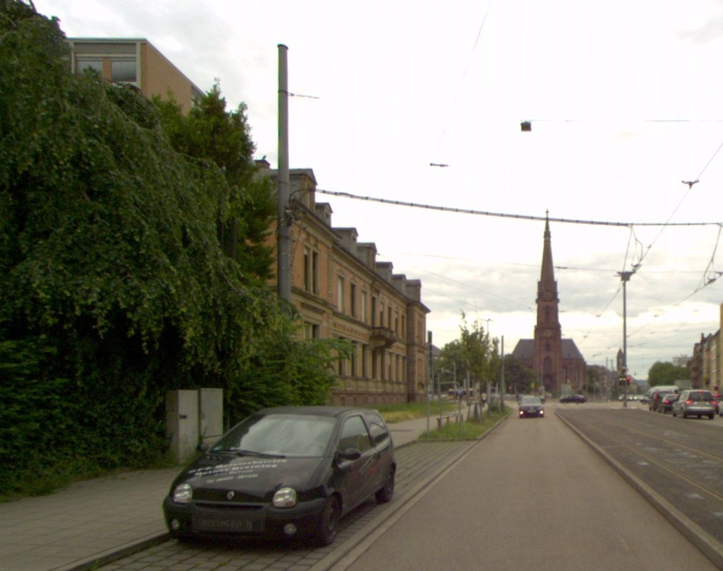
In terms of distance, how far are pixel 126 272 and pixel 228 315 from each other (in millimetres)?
1980

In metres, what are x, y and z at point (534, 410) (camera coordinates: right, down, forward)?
(11.21, 7.88, 34.28)

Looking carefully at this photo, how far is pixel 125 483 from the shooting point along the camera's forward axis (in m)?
10.3

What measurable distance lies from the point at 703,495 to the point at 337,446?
543 cm

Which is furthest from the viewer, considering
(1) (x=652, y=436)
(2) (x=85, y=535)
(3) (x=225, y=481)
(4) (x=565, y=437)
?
(4) (x=565, y=437)

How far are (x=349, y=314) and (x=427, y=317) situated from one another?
23803mm

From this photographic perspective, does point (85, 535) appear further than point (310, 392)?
No

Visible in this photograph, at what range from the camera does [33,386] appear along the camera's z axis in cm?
931

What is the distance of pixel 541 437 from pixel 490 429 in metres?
4.24

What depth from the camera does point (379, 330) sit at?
4578 centimetres

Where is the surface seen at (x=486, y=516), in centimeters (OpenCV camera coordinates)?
(168, 313, 714)

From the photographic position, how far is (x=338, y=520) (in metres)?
6.01

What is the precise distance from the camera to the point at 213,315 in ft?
36.4

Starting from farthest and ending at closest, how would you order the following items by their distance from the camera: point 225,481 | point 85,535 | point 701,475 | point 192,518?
point 701,475 > point 85,535 > point 225,481 > point 192,518

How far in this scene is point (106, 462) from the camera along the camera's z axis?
10.2 metres

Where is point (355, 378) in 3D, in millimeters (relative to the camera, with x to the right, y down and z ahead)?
(-93, 6575, 41041)

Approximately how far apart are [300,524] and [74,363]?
5.34m

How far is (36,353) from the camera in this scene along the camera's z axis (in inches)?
362

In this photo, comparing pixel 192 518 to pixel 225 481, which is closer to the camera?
pixel 192 518

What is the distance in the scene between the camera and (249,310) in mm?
11066

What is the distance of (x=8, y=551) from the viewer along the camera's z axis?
6300 millimetres

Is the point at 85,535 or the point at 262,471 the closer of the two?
the point at 262,471

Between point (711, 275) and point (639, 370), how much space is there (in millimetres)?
38896
